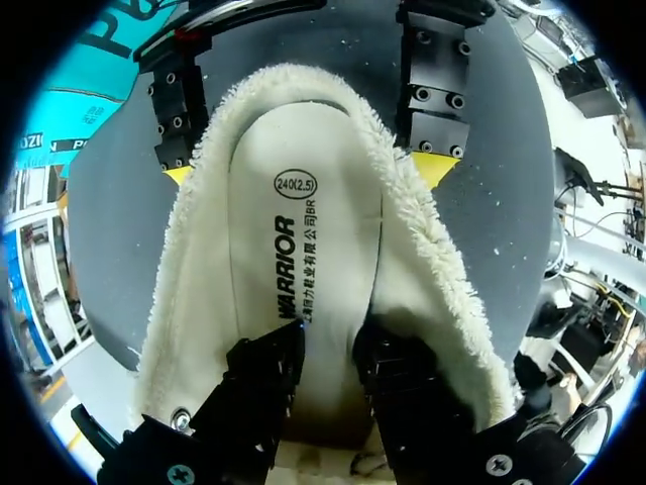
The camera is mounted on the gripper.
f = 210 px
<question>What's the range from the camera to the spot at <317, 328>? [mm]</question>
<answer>It's 97 millimeters away.</answer>
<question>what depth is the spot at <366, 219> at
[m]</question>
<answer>It's about 0.083 meters away.</answer>
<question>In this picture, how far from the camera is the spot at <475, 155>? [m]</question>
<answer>Maybe 0.091 meters.</answer>
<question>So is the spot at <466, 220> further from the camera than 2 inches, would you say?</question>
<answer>Yes</answer>
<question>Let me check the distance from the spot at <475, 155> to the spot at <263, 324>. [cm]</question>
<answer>approx 14.7 centimeters</answer>
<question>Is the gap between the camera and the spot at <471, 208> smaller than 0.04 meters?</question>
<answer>No</answer>
